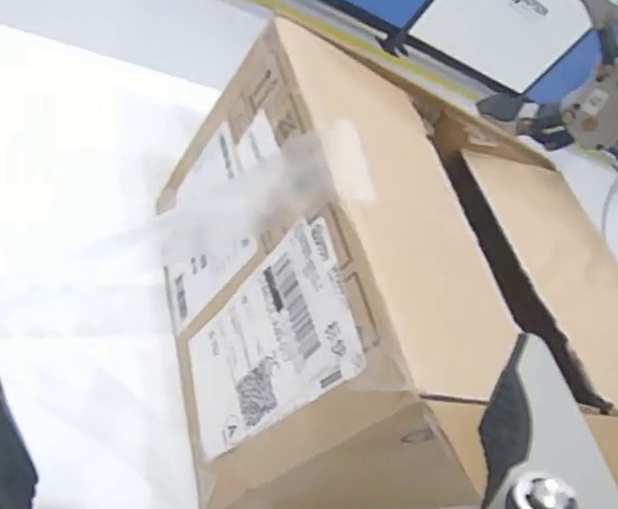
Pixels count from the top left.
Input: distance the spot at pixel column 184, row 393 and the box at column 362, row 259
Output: 15.5 cm
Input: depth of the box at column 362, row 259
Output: 22.7 cm
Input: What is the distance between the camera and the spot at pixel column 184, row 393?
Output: 31.8 cm
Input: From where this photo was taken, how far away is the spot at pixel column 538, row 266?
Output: 38.3 cm
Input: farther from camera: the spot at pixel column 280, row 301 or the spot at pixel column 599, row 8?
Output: The spot at pixel column 599, row 8
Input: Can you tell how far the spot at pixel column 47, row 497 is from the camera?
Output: 23.6 cm
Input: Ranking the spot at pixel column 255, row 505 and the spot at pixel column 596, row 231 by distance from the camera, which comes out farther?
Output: The spot at pixel column 596, row 231
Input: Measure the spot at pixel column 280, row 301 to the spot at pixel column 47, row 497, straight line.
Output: 14.7 cm
